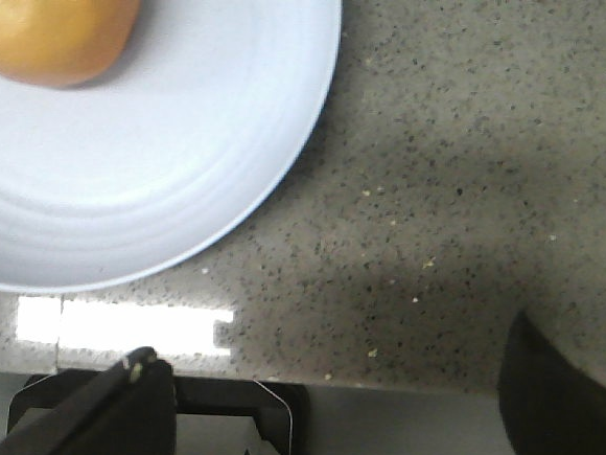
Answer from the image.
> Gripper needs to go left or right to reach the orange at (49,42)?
left
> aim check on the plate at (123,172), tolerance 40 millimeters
no
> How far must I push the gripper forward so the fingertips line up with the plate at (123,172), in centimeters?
13.2 centimeters
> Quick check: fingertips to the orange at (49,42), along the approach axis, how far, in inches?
4.3 inches
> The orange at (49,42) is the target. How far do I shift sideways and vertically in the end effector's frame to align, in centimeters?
left: 10.7 centimeters; up: 7.1 centimeters
